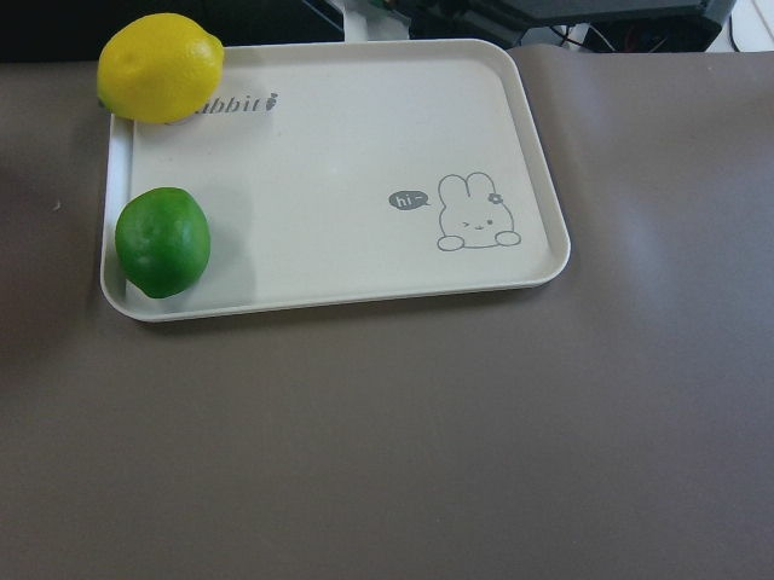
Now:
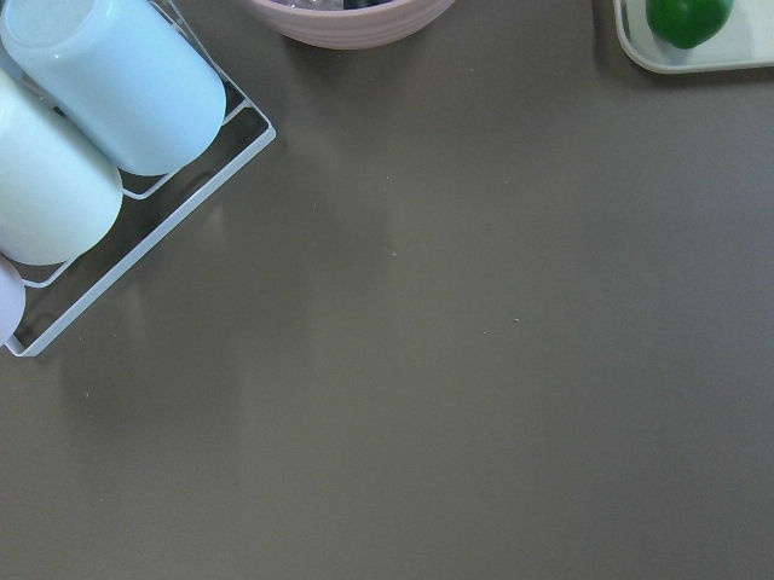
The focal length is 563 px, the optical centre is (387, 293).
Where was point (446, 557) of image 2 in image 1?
out of view
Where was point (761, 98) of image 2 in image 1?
[262, 344]
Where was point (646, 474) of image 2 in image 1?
out of view
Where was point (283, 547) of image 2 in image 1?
out of view
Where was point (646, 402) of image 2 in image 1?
out of view
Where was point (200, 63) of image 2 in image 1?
out of view
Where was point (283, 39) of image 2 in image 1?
out of view
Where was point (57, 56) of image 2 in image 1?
out of view
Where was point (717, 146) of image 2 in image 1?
[207, 400]
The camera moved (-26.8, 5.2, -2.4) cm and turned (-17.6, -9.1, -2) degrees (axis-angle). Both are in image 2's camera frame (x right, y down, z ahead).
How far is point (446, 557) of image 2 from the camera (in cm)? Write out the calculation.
In image 1: out of view, so can't triangulate
Depth ≈ 34.8 cm
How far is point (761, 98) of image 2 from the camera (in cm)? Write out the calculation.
In image 1: (262, 344)
Lens distortion: small
Corrected for the turn = (262, 344) rotated by (17.6, 9.1, 2) degrees = (354, 167)
Parallax in x = 354 − 761 = -407 px
Pixels from centre = 354 − 387 = -33 px
Depth = (focal length × move right − pixels from centre × move ahead) / parallax = (563 × (-26.8) − (-33) × (-2.4)) / (-407) = (-15088.4 − 79.2) / (-407) = -15167.6 / (-407) = 37.3 cm
